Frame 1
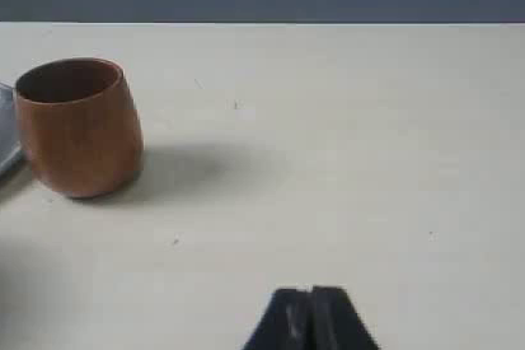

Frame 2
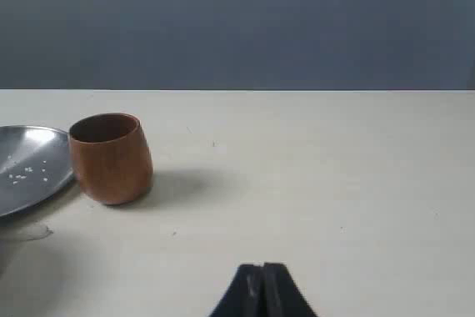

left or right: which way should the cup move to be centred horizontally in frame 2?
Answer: right
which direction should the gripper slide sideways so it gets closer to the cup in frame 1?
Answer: left
